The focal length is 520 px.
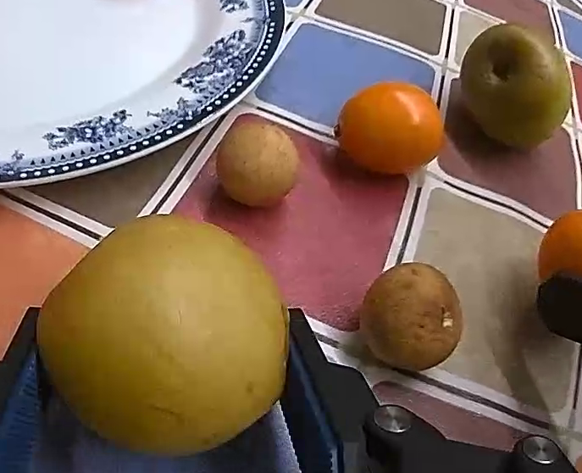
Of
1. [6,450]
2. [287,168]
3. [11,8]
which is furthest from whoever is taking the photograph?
[11,8]

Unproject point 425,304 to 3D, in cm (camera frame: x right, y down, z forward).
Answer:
(3.5, 1.7, 13.0)

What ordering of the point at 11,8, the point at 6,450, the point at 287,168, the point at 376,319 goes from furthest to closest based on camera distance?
the point at 11,8
the point at 287,168
the point at 376,319
the point at 6,450

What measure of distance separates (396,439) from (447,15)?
25.4 centimetres

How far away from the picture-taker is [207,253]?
0.094 m

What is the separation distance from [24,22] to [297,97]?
128 mm

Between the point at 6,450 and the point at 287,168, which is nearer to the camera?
the point at 6,450

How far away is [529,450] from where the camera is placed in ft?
0.254

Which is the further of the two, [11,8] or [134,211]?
[11,8]

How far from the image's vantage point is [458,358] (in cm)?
14.9

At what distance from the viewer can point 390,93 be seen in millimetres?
170

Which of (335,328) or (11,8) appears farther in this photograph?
(11,8)

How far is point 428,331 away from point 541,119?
4.22 inches

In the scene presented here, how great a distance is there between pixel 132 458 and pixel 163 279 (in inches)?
2.28

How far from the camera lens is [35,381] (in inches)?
3.61

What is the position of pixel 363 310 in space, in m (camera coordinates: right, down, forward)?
(0.020, 0.020, 0.139)

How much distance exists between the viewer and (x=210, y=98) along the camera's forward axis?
0.564 feet

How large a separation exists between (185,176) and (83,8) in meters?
0.111

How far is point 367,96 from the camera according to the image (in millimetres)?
170

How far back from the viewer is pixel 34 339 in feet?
0.313

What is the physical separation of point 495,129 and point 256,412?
150 mm

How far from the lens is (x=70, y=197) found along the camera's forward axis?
0.505 feet

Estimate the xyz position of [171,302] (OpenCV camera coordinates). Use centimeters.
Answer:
(-2.0, 1.1, 8.5)
